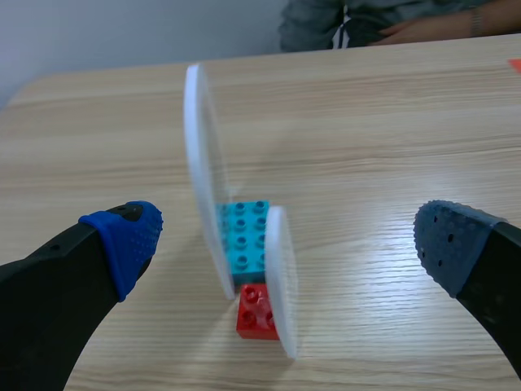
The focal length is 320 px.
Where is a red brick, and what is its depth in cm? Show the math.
Pixel: (257, 314)
Opposite edges: (257, 284), (257, 338)
Span in the image = 338 - 284 = 54 px
Physical span ~ 3.5 cm
Depth = focal length * physical span / span in the image = 320 * 3.5 / 54 = 20.7 cm
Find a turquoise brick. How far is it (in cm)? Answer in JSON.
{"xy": [245, 237], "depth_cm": 24.4}
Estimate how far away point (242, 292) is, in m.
0.22
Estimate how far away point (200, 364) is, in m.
0.21
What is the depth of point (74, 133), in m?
0.38
